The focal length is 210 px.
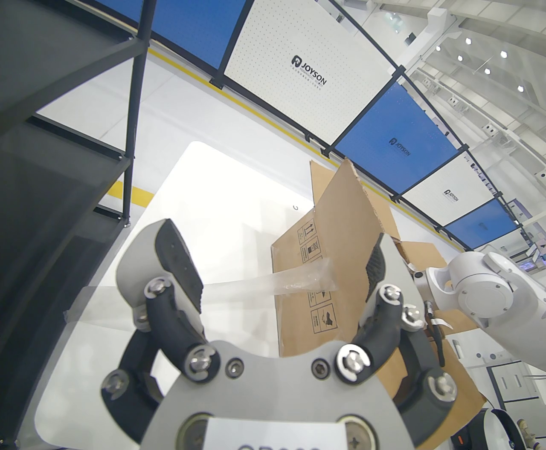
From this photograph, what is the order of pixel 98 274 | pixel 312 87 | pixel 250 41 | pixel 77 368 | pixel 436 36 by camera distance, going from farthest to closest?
pixel 436 36
pixel 312 87
pixel 250 41
pixel 98 274
pixel 77 368

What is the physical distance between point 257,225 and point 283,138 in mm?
1933

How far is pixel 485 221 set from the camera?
3.351 metres

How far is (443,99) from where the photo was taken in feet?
11.045

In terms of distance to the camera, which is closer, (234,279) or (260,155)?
(234,279)

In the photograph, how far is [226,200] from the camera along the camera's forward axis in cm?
48.6

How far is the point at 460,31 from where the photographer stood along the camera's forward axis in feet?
9.367

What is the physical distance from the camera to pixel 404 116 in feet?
7.309

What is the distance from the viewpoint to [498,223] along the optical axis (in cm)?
334.6

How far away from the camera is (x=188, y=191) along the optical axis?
0.438 meters

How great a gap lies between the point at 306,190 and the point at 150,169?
4.124 feet

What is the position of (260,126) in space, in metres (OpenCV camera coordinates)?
(-0.173, -1.013, 2.057)

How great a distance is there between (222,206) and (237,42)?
6.854ft

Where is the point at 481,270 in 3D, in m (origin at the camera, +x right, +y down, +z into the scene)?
(0.315, 0.070, 0.296)

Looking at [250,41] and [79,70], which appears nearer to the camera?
[79,70]

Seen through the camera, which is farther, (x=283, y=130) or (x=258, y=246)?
(x=283, y=130)

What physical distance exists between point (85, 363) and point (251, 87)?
2.426m

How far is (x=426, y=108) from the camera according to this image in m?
2.159

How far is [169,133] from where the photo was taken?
1.349m

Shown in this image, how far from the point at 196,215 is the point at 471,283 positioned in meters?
0.490

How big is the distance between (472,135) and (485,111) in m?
0.577

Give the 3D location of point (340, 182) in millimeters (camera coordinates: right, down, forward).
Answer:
(91, -62, 295)

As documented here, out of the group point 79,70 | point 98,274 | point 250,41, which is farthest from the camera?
point 250,41
